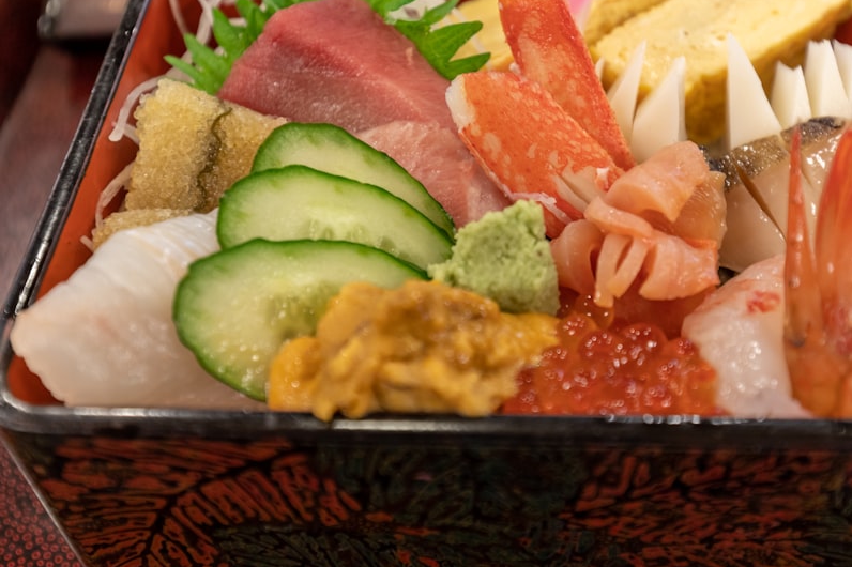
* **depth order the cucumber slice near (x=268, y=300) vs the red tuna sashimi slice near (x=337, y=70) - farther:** The red tuna sashimi slice
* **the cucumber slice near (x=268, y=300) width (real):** 0.9 in
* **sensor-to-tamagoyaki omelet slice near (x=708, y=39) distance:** 10.8 in
